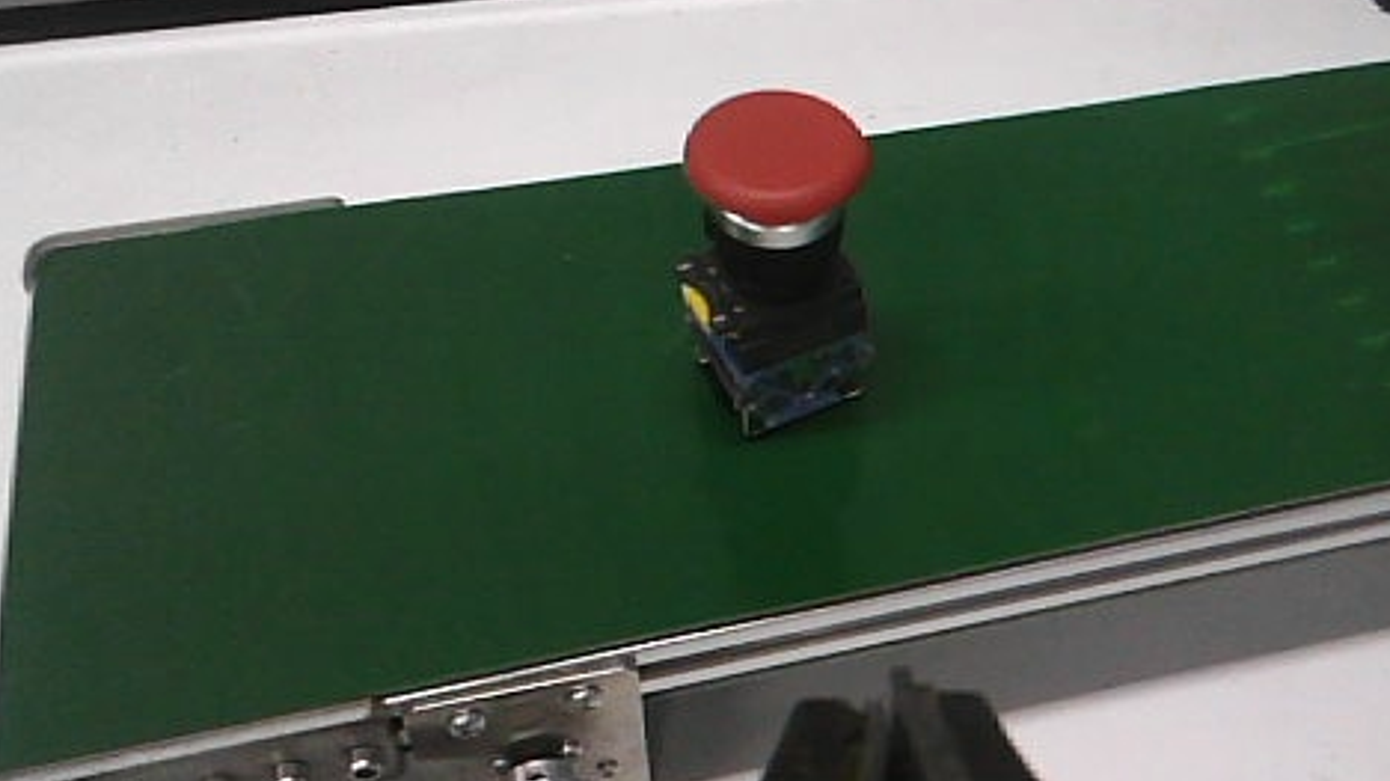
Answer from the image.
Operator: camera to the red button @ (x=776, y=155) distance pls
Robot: Around 0.299 m.
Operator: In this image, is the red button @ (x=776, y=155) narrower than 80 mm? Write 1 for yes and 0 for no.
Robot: 1
